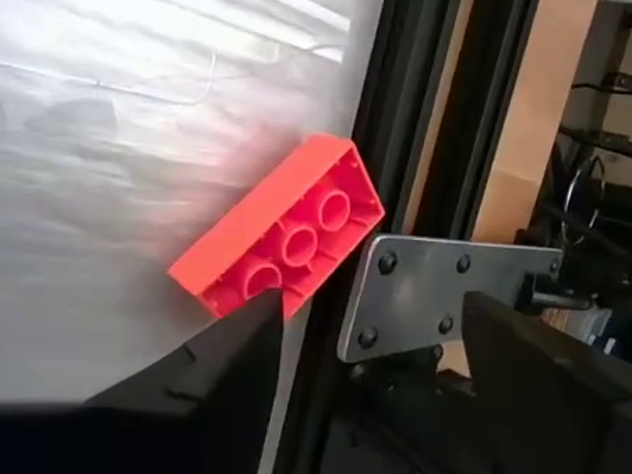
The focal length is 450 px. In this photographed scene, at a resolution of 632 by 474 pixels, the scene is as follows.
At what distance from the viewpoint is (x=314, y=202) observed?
5.72 inches

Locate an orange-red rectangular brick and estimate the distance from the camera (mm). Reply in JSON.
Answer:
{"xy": [282, 226], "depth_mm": 139}

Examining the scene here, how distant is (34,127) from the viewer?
10.9 cm

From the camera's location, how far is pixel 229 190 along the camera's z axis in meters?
0.146

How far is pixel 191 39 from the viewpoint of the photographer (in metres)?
0.126

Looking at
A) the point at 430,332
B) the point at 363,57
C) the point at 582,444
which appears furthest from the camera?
the point at 430,332

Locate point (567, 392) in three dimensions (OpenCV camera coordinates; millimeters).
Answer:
(39, 24, 69)

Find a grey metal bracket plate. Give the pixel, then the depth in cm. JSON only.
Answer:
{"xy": [447, 297], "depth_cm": 21.1}

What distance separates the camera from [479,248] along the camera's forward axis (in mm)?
219

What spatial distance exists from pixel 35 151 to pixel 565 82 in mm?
295

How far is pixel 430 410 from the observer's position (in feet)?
0.531

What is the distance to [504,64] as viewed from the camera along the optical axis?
0.201 meters

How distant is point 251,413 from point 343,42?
129 mm

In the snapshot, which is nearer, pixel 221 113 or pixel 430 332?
pixel 221 113

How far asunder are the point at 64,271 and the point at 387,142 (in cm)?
11.4

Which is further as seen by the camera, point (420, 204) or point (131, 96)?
point (420, 204)

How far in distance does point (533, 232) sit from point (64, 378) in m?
0.285

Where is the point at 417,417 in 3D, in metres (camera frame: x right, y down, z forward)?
(0.037, 0.065, 0.160)

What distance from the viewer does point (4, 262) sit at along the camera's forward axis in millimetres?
114
